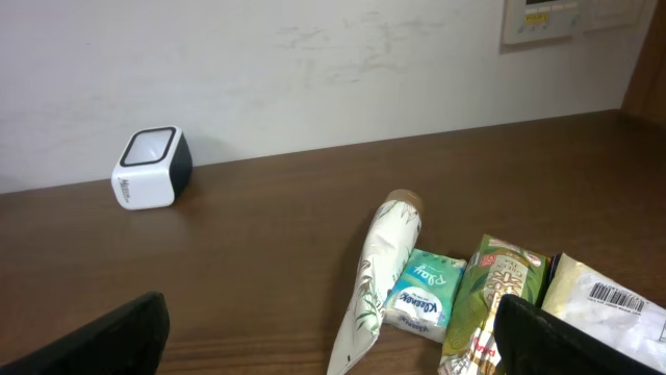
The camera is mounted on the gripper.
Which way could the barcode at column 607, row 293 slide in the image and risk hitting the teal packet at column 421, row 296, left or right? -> left
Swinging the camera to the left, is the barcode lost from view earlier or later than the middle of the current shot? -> earlier
